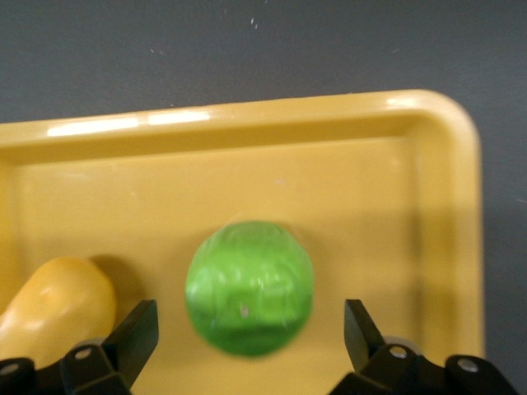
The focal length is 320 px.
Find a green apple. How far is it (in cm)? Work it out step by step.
Location: (249, 285)
Opposite edges: (185, 288), (313, 288)
Size in pixels = 313 − 185 = 128 px
Real size ≈ 6.3 cm
Depth = focal length × real size ÷ size in pixels = 320 × 6.3 ÷ 128 = 15.8 cm
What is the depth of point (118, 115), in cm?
19.2
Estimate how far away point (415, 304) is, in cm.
22.0
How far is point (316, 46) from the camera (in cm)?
21.4
